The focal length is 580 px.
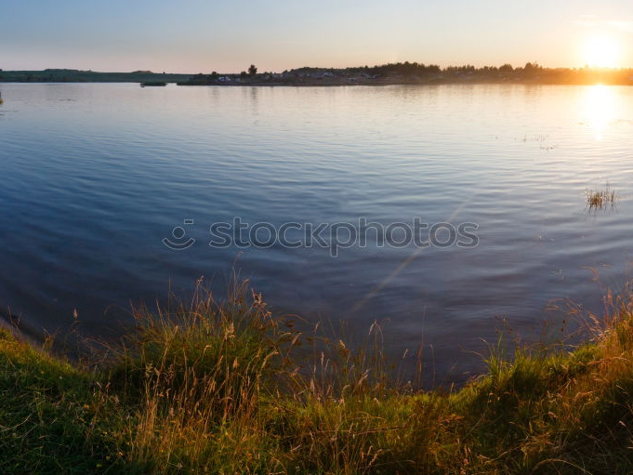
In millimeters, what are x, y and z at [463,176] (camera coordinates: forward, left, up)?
(21025, -5309, 2217)

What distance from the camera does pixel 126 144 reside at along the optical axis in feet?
95.8

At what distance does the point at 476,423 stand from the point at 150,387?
312 cm

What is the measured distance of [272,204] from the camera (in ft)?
55.0

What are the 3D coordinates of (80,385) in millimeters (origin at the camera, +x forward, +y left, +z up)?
(5540, 2237, -1401)

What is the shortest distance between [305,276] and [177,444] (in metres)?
6.61

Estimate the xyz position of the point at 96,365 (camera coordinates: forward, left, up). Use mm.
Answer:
(6310, 2379, -1385)

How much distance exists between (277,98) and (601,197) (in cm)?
5681

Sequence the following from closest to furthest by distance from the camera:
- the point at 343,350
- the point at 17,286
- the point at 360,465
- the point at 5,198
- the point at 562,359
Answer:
the point at 360,465 → the point at 343,350 → the point at 562,359 → the point at 17,286 → the point at 5,198

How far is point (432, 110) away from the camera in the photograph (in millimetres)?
50678

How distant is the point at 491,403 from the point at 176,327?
322 cm

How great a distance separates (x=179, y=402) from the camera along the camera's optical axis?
15.3ft

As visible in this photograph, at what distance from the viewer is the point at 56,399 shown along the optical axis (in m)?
5.23

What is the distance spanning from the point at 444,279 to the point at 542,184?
411 inches

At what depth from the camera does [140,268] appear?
11.3 m

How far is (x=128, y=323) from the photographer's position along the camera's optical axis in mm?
8935

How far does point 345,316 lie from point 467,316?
1894 millimetres

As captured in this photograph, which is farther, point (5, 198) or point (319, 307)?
point (5, 198)

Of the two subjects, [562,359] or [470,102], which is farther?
[470,102]

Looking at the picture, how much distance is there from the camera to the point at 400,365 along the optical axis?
7.55 meters

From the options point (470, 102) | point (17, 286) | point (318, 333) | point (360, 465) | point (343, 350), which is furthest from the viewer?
point (470, 102)

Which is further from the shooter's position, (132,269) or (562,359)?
(132,269)

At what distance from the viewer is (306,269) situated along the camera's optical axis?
11.3 metres
